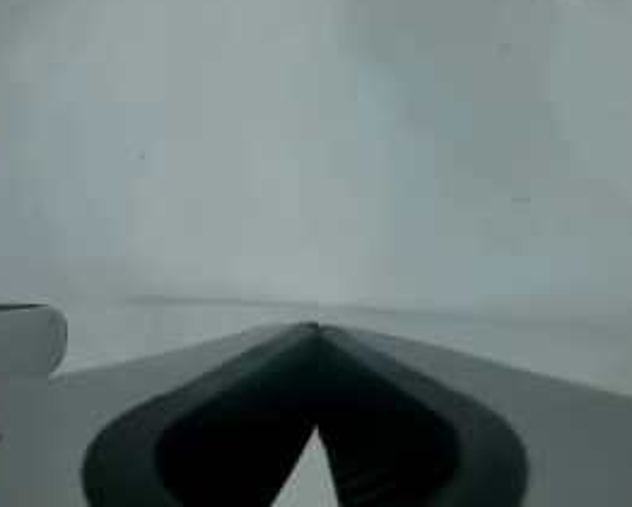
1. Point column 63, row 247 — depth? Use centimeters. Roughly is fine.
around 72 cm
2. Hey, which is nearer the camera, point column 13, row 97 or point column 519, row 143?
point column 519, row 143
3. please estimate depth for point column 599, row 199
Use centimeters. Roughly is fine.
around 28 cm
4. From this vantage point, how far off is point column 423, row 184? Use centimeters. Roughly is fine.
around 35 cm
